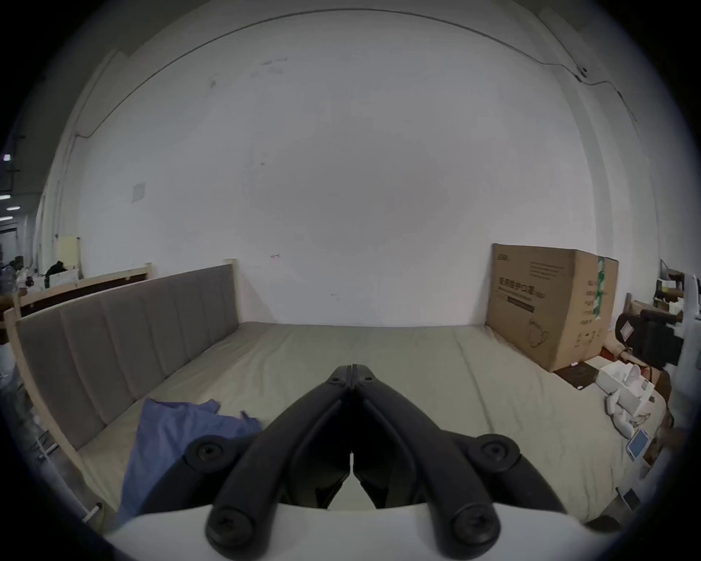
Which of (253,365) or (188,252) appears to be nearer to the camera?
(253,365)

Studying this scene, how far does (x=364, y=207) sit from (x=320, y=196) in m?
0.242

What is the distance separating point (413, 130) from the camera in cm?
94.5

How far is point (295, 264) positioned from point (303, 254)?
6.8 centimetres

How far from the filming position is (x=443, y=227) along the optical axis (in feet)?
3.414

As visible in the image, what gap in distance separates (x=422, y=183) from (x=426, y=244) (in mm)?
341

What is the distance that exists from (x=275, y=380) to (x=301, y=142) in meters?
1.168

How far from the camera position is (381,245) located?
1.067 metres

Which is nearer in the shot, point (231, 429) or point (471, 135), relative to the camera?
point (231, 429)

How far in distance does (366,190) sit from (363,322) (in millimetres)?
712

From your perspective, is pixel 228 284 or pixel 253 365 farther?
pixel 228 284

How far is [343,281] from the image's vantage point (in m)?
1.105

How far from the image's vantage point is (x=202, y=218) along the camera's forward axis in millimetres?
1062

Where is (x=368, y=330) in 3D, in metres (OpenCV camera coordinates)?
(0.092, 0.258, 1.075)

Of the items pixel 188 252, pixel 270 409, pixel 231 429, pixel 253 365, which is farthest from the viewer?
pixel 188 252

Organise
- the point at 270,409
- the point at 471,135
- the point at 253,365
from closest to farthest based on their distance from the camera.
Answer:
the point at 270,409 → the point at 253,365 → the point at 471,135

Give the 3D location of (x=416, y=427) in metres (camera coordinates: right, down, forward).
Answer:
(0.023, 0.050, 0.058)

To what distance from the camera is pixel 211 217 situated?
1060mm

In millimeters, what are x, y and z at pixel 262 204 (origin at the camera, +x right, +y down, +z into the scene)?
(-492, -429, 1043)

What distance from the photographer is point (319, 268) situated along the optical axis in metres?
1.097

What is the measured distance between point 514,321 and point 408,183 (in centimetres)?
91.4

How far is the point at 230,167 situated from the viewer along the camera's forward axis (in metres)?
1.002

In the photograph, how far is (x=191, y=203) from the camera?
1046mm
